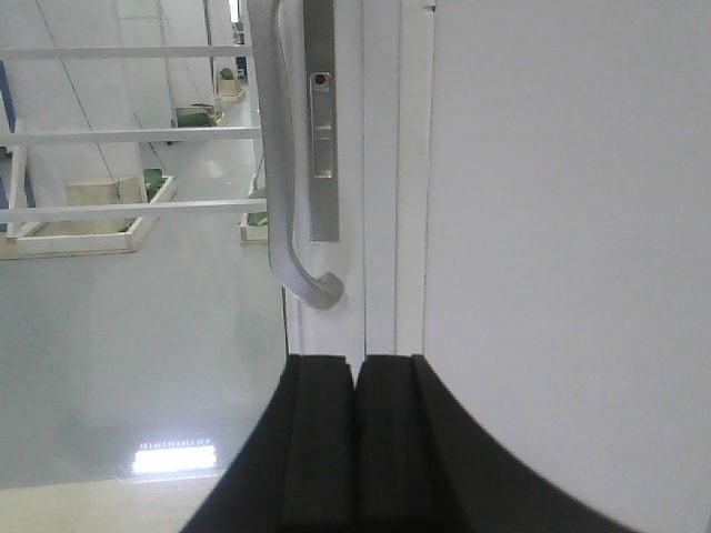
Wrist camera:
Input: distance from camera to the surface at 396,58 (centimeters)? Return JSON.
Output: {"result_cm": 45.1}
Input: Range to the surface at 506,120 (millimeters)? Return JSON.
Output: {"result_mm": 493}
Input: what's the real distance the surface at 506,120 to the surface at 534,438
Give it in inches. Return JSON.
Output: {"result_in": 14.2}
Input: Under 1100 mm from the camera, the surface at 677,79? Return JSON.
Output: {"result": true}
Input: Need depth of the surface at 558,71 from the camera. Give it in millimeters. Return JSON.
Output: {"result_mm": 483}
